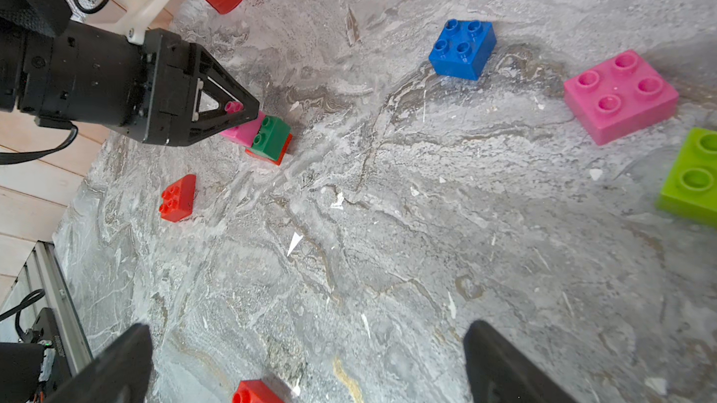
Input: Would the smaller-looking pink brick at 618,97 mostly fit inside a crop of the image's left half?
Output: no
Input: To crop this photo so the smaller-looking pink brick at 618,97 stays in but the blue lego brick at 466,41 is cut off, which side should I trim from, left or right?
Output: left
